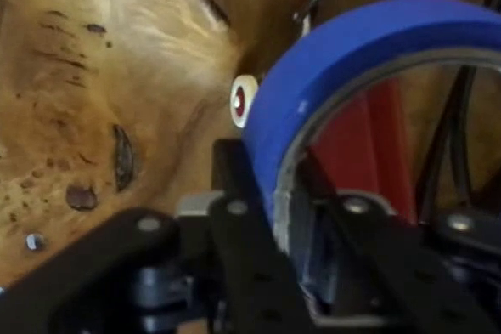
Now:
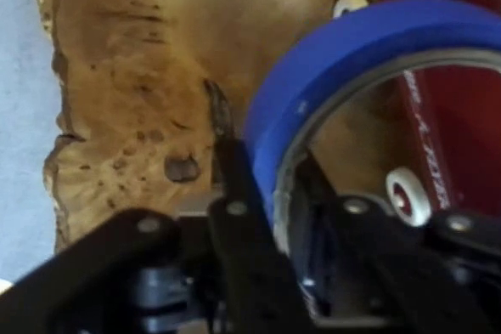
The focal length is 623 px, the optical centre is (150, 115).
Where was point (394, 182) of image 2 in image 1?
hidden
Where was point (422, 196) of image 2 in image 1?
hidden
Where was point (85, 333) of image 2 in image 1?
on the gripper
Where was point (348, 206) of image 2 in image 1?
on the gripper
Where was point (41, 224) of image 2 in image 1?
out of view
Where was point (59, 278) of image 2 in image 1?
on the gripper
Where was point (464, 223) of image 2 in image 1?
on the gripper
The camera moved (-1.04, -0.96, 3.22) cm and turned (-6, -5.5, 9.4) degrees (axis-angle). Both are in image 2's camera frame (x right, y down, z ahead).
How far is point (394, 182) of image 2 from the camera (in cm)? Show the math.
Same point in image 1: hidden, so can't triangulate
Depth ≈ 21.5 cm
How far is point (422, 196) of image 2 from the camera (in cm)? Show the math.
Same point in image 1: hidden, so can't triangulate
Depth ≈ 20.4 cm
